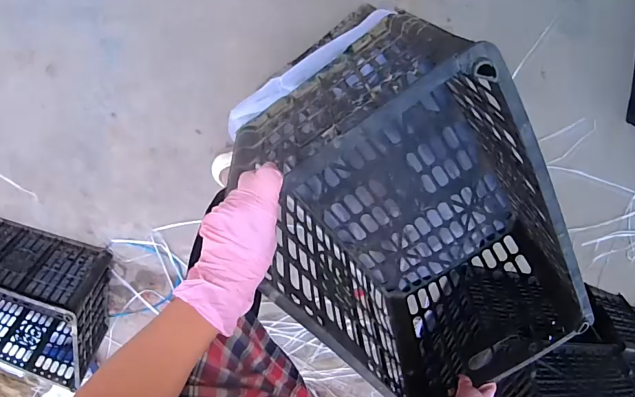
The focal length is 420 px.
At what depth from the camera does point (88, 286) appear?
1.008 metres

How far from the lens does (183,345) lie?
0.337 metres

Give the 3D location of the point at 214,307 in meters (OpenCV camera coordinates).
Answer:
(-0.087, 0.094, 0.348)

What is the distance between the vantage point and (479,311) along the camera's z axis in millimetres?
698

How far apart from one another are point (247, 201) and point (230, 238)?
36 millimetres

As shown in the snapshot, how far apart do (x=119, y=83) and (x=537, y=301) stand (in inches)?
39.86

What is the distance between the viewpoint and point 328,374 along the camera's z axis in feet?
4.725

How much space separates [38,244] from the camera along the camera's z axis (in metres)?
1.046

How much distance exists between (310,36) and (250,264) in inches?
26.01

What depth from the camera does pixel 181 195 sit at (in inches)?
41.81

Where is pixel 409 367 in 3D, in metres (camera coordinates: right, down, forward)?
(0.173, 0.300, 0.707)

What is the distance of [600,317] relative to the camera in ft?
3.612

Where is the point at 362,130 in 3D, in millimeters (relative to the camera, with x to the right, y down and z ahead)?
(72, -106, 663)

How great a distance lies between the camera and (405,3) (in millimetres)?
836

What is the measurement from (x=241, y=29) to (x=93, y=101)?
42.5 centimetres

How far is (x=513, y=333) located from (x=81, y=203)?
3.694ft

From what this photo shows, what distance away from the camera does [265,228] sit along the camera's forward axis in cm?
38.0
